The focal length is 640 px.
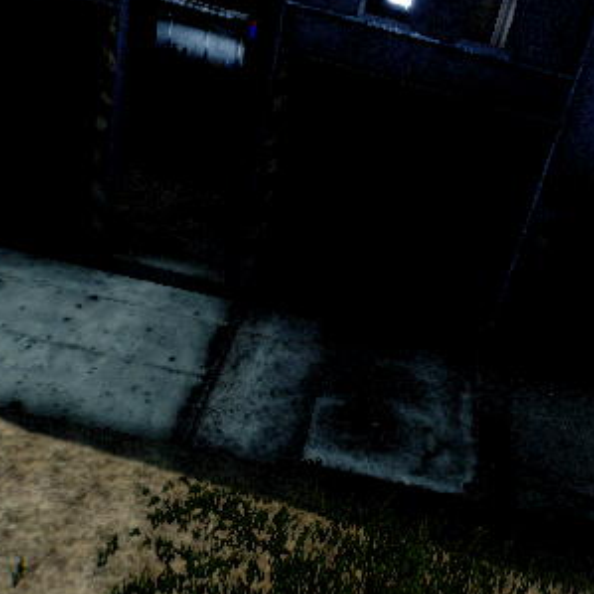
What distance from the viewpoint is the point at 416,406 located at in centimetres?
997

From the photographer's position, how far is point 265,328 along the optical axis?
10985mm

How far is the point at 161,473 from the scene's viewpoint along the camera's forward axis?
8803mm

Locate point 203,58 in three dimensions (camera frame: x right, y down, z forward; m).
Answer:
(-3.57, -9.89, 26.71)

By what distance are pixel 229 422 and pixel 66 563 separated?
2.74 metres

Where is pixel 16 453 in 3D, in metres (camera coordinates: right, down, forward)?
(-3.31, 1.89, 8.82)

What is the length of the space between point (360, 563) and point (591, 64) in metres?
7.84

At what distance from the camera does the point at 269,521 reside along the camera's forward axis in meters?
8.31

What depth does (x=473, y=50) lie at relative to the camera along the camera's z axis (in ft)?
29.9

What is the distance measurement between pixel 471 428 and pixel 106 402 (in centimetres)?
536

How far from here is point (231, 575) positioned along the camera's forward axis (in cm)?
759

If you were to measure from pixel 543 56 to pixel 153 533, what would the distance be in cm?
837

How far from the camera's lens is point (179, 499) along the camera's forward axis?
8.46 m

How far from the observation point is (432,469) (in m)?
9.12

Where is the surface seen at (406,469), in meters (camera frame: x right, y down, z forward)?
(1.63, 2.43, 9.08)

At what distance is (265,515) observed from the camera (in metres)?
7.95
